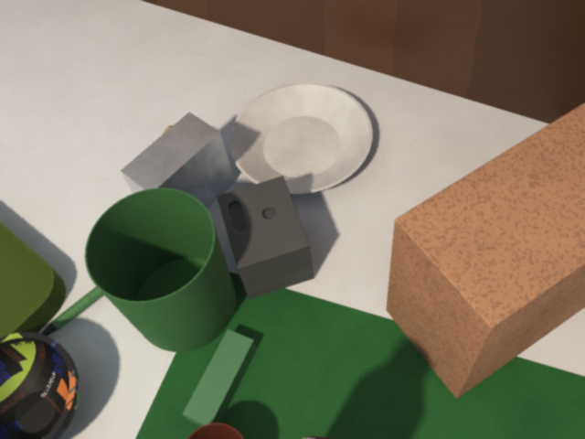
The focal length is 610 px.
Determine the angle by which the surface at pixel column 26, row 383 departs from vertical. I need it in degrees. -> 52
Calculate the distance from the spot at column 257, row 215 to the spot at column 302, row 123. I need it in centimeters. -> 16
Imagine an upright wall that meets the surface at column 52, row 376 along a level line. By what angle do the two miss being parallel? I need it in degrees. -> 48
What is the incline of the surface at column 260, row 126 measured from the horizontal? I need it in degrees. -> 30
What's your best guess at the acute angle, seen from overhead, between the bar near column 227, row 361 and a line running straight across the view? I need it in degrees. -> 65
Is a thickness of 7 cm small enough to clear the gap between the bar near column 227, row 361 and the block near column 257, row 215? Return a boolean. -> false
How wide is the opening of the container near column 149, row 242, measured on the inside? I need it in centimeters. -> 10
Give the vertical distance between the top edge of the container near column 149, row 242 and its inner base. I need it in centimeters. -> 11
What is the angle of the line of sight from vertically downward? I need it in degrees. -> 32
